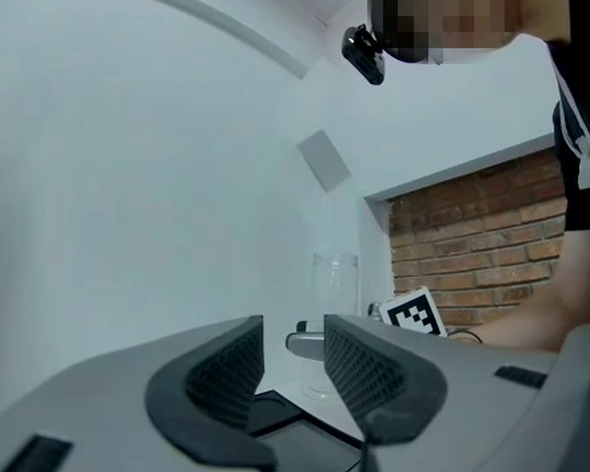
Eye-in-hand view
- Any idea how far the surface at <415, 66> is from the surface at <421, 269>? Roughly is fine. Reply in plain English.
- ~832 mm
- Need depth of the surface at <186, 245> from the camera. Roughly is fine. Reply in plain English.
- Roughly 478 mm.
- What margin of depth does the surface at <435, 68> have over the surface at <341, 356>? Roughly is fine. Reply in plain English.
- About 430 mm further away.
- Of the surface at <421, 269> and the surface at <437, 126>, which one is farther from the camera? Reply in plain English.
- The surface at <421, 269> sits farther back.
